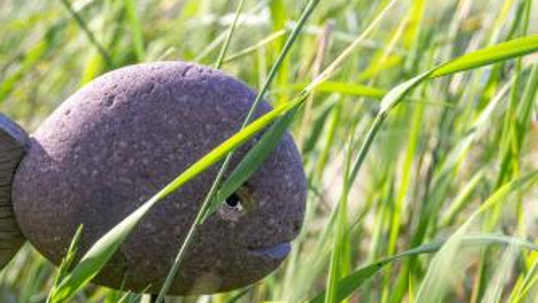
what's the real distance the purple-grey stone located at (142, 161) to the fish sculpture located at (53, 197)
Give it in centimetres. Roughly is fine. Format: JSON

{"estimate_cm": 5}

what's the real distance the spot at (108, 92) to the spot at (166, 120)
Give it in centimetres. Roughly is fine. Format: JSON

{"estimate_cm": 3}

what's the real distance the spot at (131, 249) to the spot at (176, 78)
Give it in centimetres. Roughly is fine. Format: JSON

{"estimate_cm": 8}

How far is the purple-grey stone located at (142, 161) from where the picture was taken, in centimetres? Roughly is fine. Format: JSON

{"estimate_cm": 86}

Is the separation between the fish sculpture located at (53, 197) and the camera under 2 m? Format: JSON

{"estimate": true}

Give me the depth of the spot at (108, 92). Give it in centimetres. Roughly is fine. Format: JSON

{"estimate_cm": 88}

